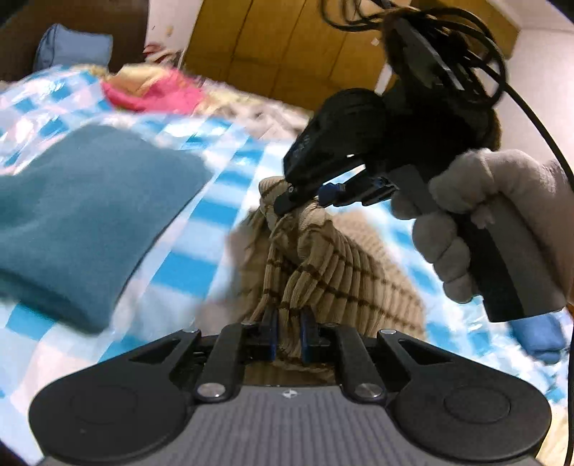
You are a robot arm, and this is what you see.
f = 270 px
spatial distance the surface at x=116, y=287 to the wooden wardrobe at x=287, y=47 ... 2329mm.
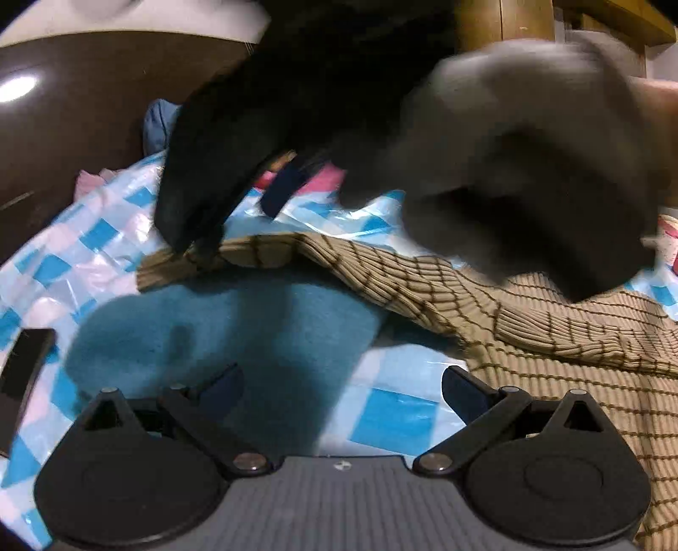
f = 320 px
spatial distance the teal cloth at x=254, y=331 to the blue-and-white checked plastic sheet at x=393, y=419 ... 120mm.
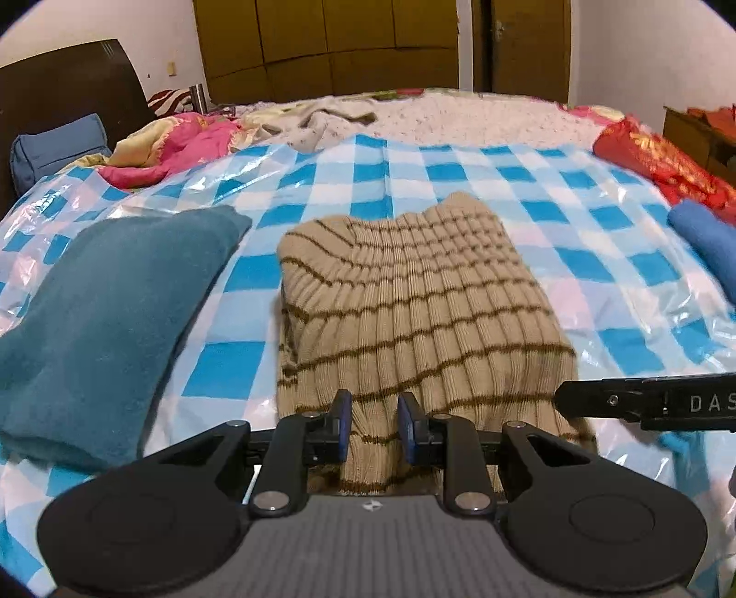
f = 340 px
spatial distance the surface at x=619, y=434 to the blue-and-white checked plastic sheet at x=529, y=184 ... 390mm.
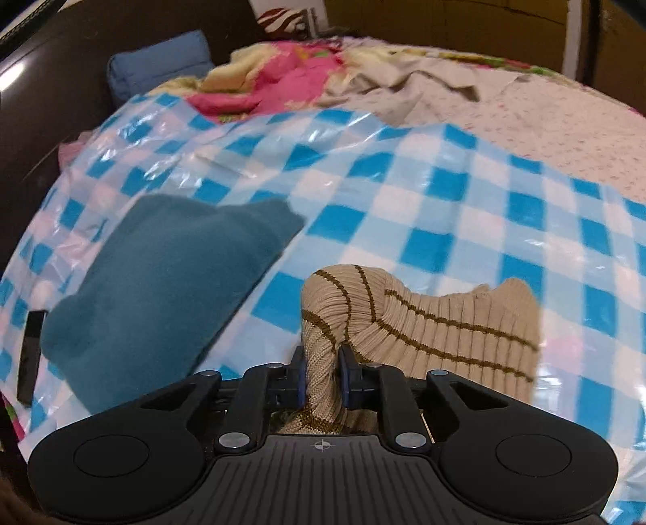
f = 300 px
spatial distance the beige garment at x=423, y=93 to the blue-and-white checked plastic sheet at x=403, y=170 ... 260mm.
